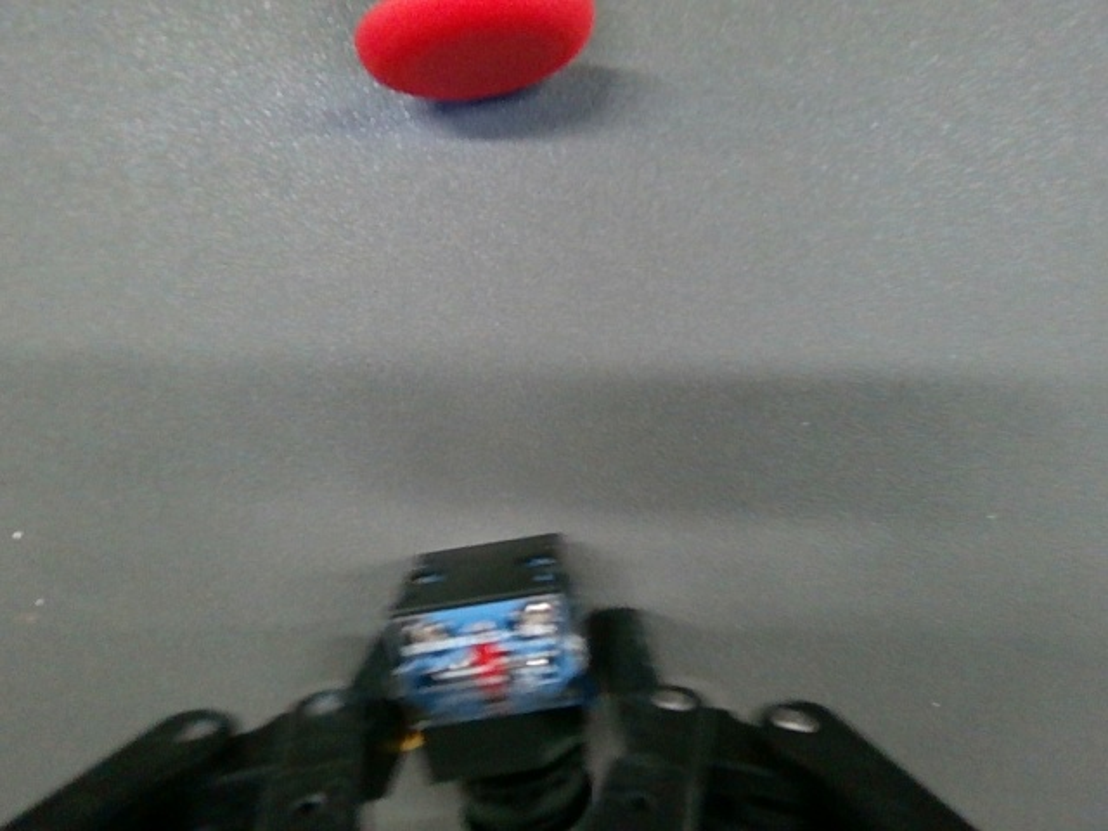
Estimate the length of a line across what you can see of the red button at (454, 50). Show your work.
Physical size ≈ 3.7 cm
Edges: (357, 50), (580, 50)
Size in pixels = 580 - 357 = 223 px
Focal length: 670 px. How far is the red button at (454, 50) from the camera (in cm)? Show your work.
Depth = focal length × physical size / size in pixels = 670 × 3.7 / 223 = 11.1 cm
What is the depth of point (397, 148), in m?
0.128
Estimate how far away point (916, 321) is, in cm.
13.5
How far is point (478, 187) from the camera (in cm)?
13.0
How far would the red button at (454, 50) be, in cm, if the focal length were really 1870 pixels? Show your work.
Depth = focal length × physical size / size in pixels = 1870 × 3.7 / 223 = 31.0 cm
